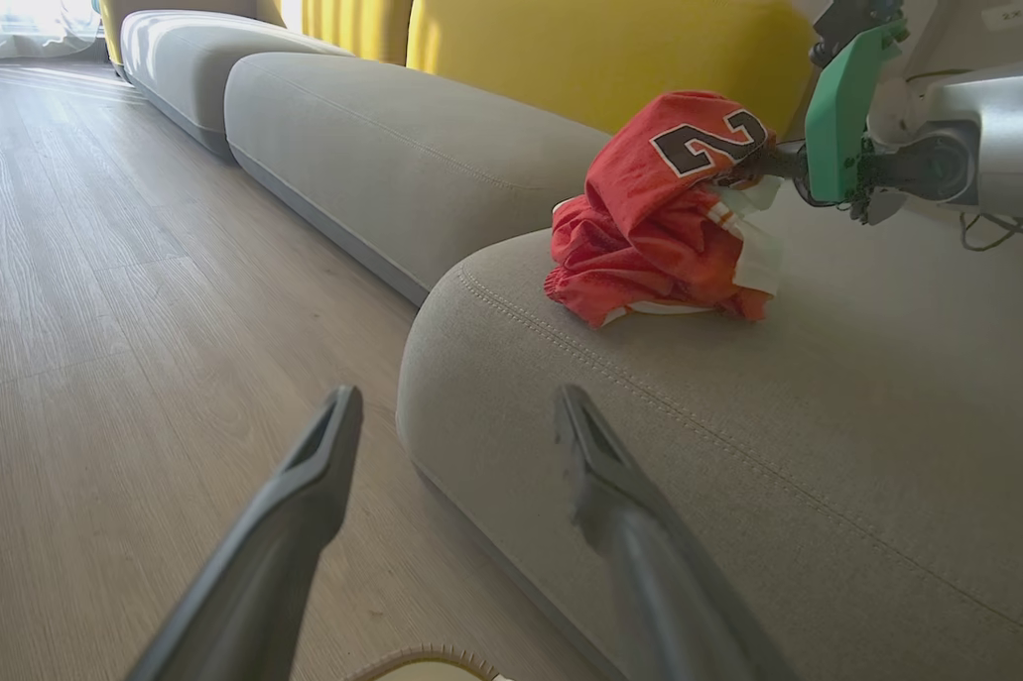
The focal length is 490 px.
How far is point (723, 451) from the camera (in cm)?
31.8
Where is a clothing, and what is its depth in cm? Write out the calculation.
Pixel: (657, 239)
Endpoints: (656, 99), (664, 312)
Apparent size = sqrt((664 - 656)^2 + (312 - 99)^2) = 213 px
Real size: about 16.6 cm
Depth = focal length * real size / apparent size = 490 * 16.6 / 213 = 38.2 cm
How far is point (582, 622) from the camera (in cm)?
41.5
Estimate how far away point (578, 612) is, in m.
0.416
